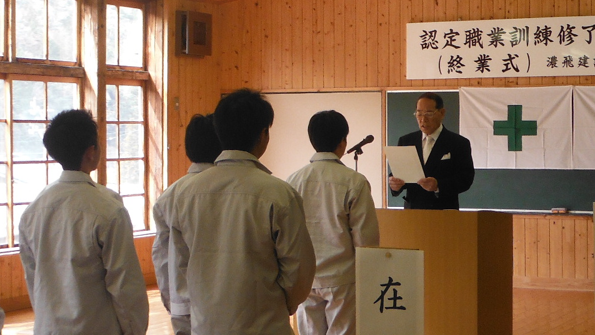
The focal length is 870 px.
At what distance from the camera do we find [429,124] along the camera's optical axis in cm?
491

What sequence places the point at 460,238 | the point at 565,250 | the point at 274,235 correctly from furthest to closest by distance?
the point at 565,250 > the point at 460,238 > the point at 274,235

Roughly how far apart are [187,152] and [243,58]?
6081mm

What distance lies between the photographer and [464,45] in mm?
8210

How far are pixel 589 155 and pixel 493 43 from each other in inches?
54.9

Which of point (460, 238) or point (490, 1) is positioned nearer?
point (460, 238)

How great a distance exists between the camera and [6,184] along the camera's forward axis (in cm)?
786

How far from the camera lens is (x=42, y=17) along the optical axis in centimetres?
812

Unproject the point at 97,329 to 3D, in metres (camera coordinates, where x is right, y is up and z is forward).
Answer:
(-0.66, -0.54, 3.06)

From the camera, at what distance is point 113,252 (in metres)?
3.04

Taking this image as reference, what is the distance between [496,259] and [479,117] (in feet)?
11.8

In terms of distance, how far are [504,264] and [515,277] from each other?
10.9ft

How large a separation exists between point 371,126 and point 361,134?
0.45 ft

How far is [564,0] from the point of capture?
7.74 metres

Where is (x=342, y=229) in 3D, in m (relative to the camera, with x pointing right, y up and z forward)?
(0.20, -0.28, 3.96)

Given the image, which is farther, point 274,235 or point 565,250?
point 565,250

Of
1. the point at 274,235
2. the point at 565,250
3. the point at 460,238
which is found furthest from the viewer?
the point at 565,250

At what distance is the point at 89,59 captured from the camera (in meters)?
8.45

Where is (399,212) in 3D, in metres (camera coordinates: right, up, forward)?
(0.56, -0.25, 4.75)

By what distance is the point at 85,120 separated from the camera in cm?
308

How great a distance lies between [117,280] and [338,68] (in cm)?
612

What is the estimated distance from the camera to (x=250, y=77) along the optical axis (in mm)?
9521

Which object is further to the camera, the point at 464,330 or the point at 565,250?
the point at 565,250
